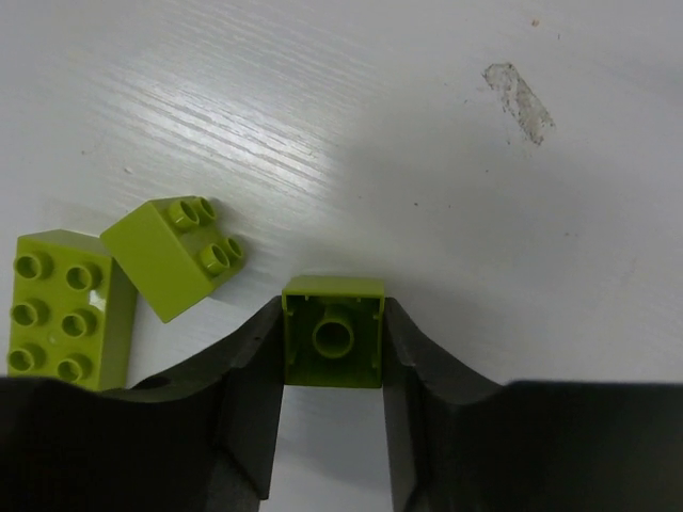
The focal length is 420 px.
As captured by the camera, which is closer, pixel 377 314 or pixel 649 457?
pixel 649 457

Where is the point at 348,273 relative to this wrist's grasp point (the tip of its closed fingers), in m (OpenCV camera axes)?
(0.005, -0.012, 0.001)

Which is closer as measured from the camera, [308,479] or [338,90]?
[338,90]

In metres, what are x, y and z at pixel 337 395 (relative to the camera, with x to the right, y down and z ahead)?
(-0.005, 0.054, 0.158)

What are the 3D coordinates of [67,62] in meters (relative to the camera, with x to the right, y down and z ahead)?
(-0.096, -0.064, 0.140)

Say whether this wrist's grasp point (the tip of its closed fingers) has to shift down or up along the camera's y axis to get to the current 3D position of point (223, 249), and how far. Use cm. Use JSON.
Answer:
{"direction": "up", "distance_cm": 2.0}

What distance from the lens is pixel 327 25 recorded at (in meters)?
0.136

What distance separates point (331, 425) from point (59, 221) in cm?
12.5

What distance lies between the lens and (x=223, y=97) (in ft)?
0.461

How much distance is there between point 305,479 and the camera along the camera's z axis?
0.539 ft

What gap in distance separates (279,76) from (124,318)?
3.93 inches

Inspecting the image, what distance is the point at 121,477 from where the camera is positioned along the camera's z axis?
47mm

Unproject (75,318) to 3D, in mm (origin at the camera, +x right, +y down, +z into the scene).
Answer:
(-91, 22, 137)

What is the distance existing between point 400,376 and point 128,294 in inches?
4.31

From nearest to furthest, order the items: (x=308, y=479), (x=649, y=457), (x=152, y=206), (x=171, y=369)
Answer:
1. (x=649, y=457)
2. (x=171, y=369)
3. (x=152, y=206)
4. (x=308, y=479)

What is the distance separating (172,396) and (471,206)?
0.113 m

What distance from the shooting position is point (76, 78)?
0.461 ft

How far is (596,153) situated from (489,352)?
7.8cm

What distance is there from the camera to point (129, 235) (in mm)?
118

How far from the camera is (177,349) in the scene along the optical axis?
156 millimetres

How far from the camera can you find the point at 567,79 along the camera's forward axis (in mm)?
136

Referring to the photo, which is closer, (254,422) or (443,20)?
(254,422)

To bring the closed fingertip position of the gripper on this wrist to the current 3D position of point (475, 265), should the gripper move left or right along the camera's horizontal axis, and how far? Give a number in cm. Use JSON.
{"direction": "right", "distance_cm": 5.0}

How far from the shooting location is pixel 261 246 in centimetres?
14.9

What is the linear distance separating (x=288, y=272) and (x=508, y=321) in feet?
0.266

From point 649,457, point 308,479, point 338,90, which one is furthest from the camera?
point 308,479

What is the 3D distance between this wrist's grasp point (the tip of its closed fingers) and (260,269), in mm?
30
